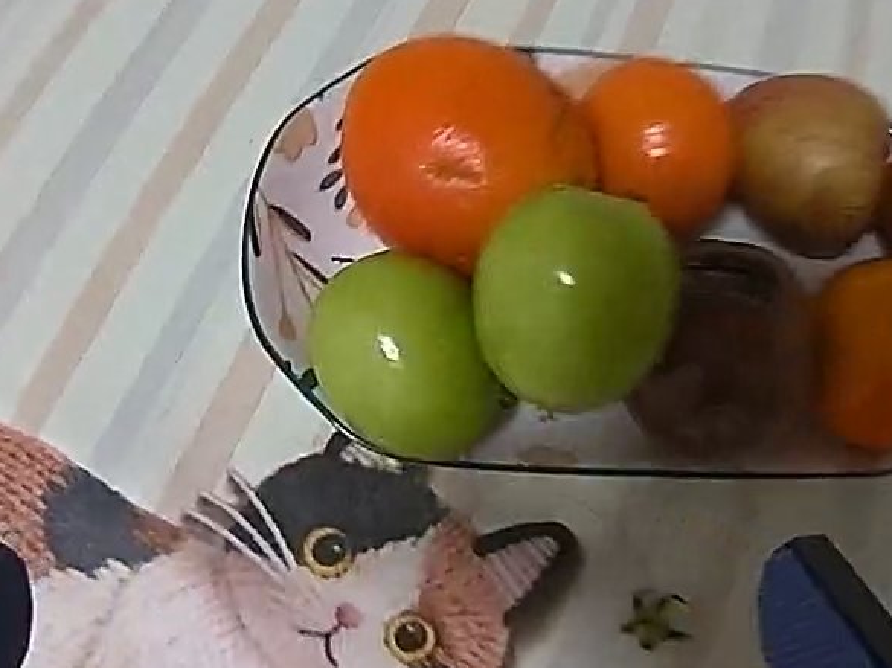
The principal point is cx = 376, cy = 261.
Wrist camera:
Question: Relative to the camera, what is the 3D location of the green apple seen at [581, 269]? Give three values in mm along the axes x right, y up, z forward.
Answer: [48, 1, 230]

